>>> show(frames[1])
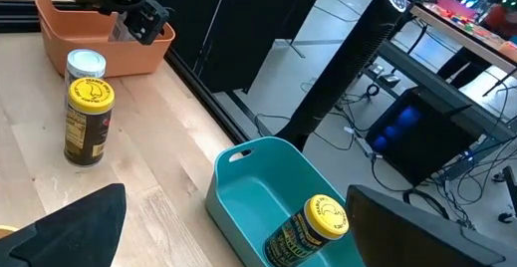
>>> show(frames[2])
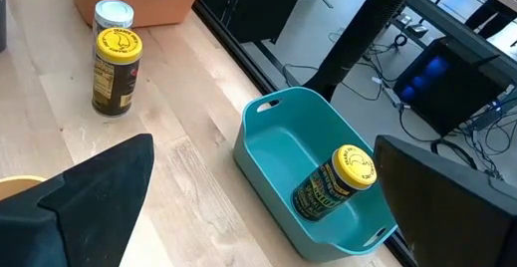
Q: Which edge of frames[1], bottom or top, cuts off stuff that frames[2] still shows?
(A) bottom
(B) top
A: (A) bottom
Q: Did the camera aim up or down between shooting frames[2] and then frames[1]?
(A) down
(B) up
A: (B) up
